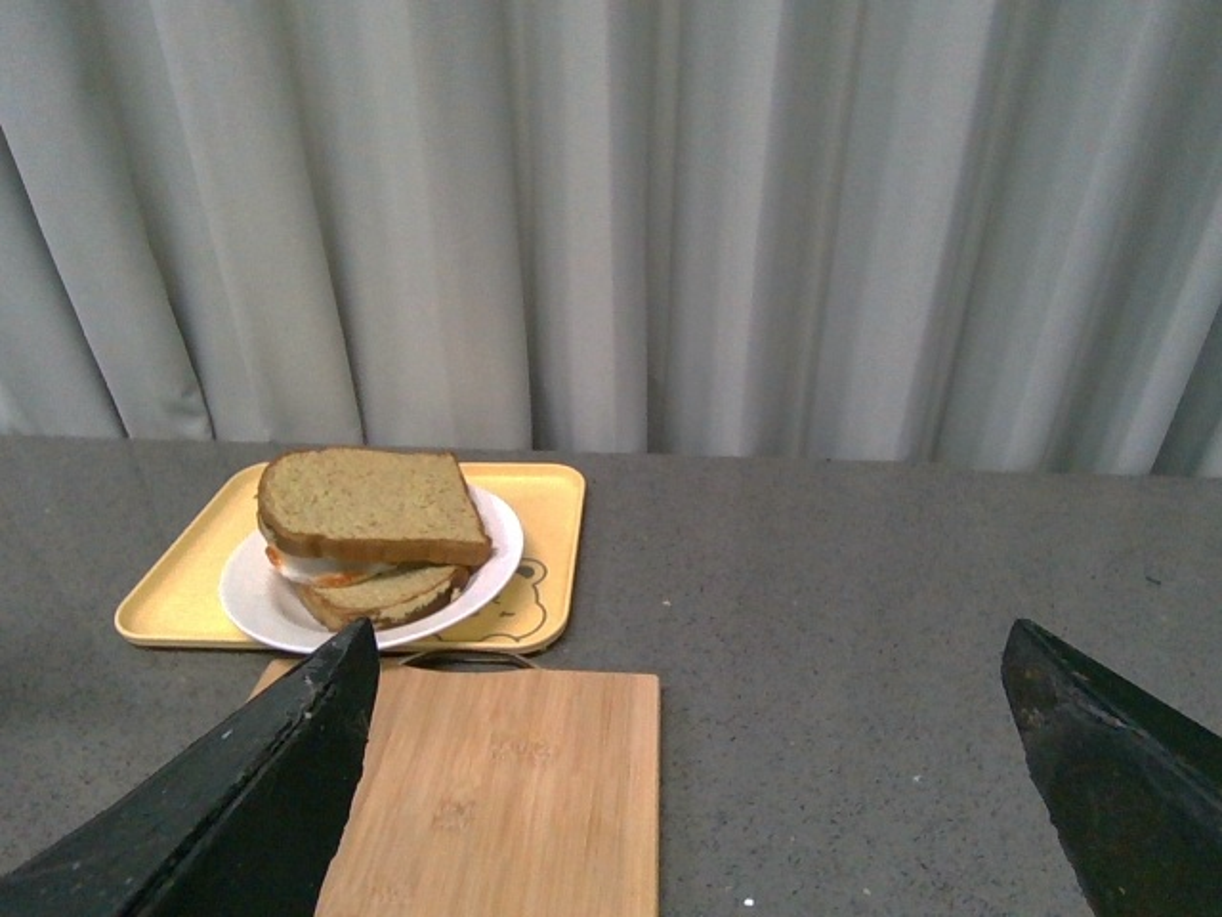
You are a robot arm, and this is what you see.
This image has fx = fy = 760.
[INFO] the top slice longest visible dimension: 5.4 inches
[INFO] depth at the top slice: 19.5 inches
